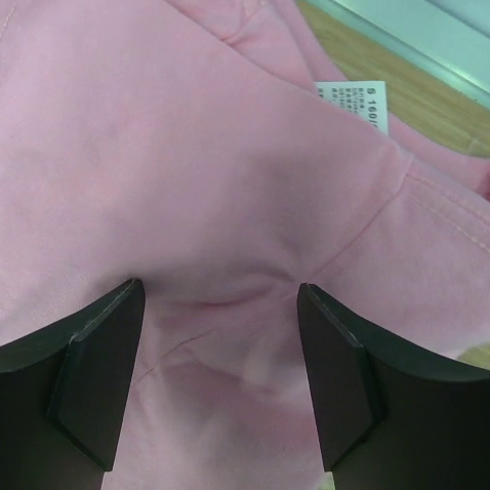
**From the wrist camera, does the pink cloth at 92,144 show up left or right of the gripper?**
left

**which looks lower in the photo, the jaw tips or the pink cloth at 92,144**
the jaw tips

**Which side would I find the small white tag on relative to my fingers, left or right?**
right

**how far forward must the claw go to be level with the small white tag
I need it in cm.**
6

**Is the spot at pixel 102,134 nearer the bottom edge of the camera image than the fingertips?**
no

